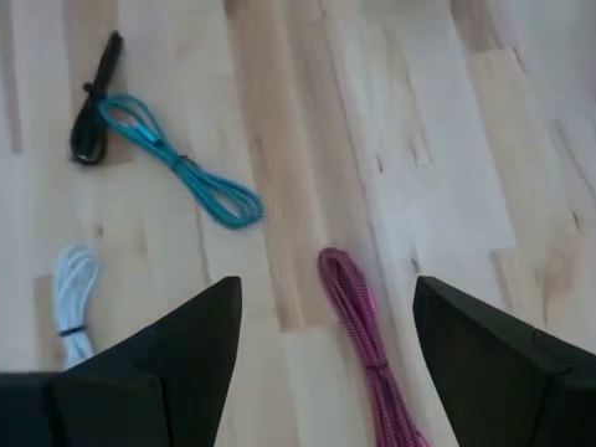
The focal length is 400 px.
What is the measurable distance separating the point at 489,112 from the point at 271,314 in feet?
0.72

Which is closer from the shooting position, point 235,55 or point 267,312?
point 267,312

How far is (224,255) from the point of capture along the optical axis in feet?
0.96

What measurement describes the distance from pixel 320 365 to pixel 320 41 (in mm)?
243

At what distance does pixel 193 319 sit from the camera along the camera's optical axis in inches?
3.04

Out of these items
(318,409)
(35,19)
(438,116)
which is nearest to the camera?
(318,409)

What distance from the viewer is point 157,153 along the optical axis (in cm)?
29.8

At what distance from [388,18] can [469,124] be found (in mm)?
106

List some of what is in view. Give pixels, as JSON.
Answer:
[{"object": "maroon cable", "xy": [368, 342]}]

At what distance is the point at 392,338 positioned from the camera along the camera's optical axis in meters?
0.28

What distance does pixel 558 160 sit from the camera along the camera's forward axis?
0.29 meters

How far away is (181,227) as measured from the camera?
297 millimetres

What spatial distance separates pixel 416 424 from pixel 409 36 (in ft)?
0.93

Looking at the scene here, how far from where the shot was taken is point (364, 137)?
0.988 ft

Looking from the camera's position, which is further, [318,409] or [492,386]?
[318,409]

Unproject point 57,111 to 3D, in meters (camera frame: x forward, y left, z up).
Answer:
(0.318, 0.192, 0.090)

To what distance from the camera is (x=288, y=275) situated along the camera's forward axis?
0.944ft

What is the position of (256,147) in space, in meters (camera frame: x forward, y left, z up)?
(0.304, 0.031, 0.058)
